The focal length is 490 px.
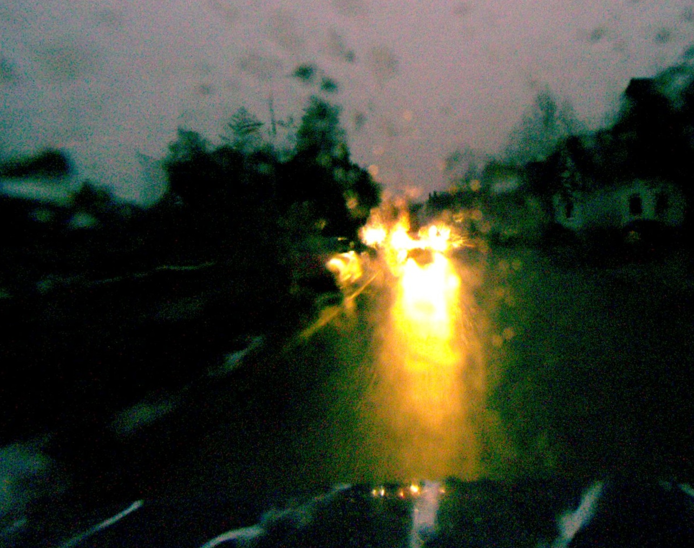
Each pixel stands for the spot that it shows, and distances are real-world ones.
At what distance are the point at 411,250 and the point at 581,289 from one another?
15246 mm

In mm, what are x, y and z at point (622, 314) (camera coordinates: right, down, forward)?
(5344, 802, 8811)

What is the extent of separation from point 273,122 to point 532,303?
14.2m

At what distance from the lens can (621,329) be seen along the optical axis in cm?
754

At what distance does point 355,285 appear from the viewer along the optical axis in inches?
625

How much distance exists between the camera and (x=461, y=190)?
7425 cm

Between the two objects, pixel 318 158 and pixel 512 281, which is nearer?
pixel 512 281

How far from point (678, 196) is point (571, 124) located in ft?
27.3

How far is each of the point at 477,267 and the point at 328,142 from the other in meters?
26.1

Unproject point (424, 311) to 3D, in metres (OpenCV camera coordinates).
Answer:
(1.71, 0.80, 10.38)

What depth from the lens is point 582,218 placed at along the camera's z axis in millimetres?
40116

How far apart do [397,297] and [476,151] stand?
179ft

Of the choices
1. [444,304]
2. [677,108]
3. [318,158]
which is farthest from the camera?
[318,158]

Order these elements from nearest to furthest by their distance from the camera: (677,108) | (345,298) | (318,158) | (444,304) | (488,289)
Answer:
(444,304) → (345,298) → (488,289) → (677,108) → (318,158)

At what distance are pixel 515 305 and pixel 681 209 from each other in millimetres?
21293

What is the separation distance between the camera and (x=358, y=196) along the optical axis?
39434 mm

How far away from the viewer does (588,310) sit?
9.45m

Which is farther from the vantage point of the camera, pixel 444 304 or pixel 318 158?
pixel 318 158

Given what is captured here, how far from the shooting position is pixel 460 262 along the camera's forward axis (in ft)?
80.9

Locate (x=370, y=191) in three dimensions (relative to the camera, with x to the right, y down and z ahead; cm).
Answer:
(254, -769, 4574)

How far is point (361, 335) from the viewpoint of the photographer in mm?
8321

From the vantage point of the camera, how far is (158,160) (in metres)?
37.8

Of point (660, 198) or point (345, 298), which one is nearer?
point (345, 298)
